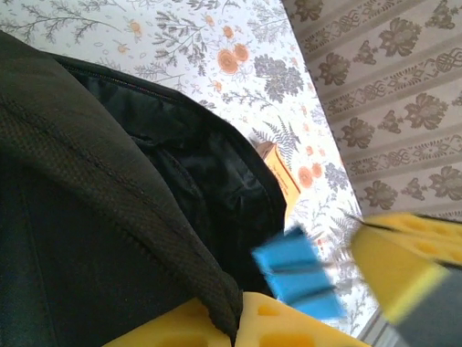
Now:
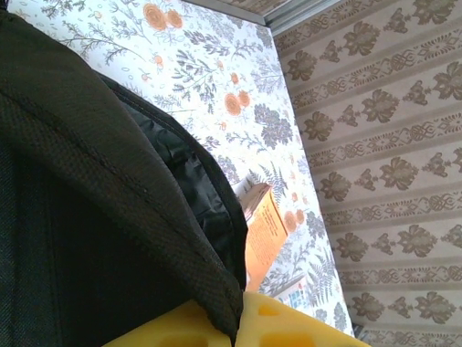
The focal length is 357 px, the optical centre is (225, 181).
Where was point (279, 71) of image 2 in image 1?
[283, 14]
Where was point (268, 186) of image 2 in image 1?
[273, 144]
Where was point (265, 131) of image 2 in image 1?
[269, 85]
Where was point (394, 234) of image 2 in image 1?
[425, 178]
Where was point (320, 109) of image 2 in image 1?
[333, 49]
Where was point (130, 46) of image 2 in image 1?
[100, 18]
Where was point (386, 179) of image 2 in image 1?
[412, 119]
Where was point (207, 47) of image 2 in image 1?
[192, 2]
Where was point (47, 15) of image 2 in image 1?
[4, 1]
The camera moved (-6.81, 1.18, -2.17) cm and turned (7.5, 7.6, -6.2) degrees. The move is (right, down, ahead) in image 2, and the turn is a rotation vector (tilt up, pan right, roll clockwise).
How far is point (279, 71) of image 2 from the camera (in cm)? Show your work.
Match in image 1: (283, 14)
Lens distortion: small
Corrected for the turn = (283, 14) rotated by (-7.5, -7.6, 6.2) degrees = (248, 74)
Parallax in x = 248 − 279 = -31 px
Pixels from centre = 248 − 225 = 23 px
Depth = (focal length × move right − pixels from centre × move ahead) ÷ parallax = (357 × (-6.81) − 23 × (-2.17)) ÷ (-31) = (-2431.17 − (-49.91)) ÷ (-31) = -2381.26 ÷ (-31) = 76.8 cm
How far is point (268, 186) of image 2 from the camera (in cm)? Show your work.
Match in image 1: (273, 144)
Lens distortion: small
Corrected for the turn = (273, 144) rotated by (-7.5, -7.6, 6.2) degrees = (226, 194)
Parallax in x = 226 − 268 = -42 px
Pixels from centre = 226 − 225 = 1 px
Depth = (focal length × move right − pixels from centre × move ahead) ÷ parallax = (357 × (-6.81) − 1 × (-2.17)) ÷ (-42) = (-2431.17 − (-2.17)) ÷ (-42) = -2429 ÷ (-42) = 57.8 cm
